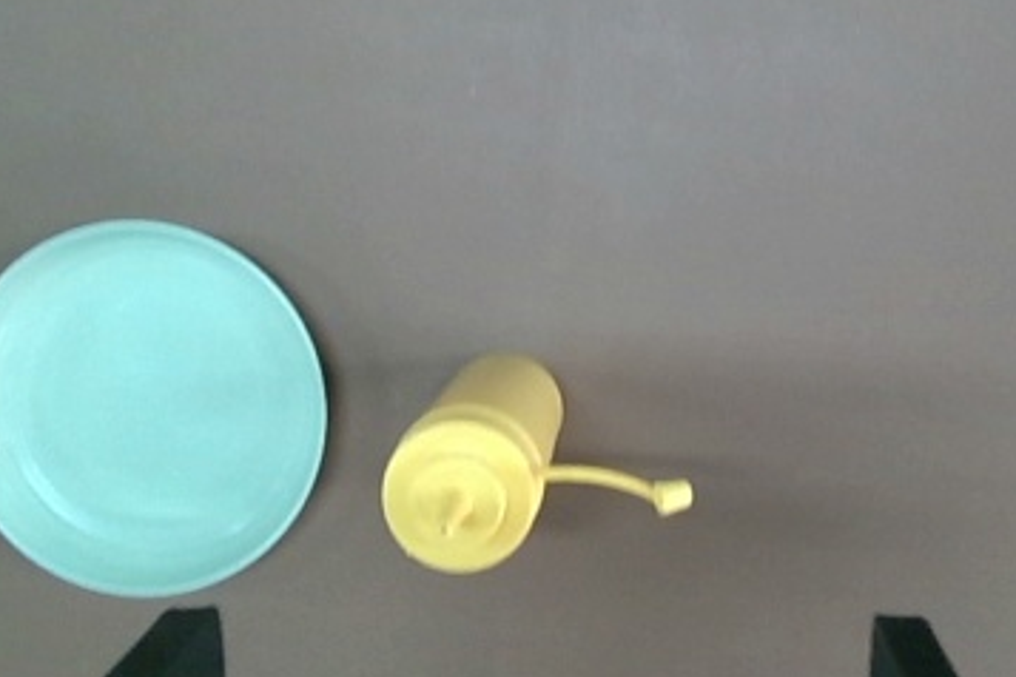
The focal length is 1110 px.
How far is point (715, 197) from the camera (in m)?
0.591
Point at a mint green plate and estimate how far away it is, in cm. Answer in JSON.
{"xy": [140, 388], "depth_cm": 59.1}
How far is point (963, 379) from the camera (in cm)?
59.6
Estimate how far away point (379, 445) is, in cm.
60.0
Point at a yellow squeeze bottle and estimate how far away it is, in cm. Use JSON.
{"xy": [468, 479], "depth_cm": 42.8}
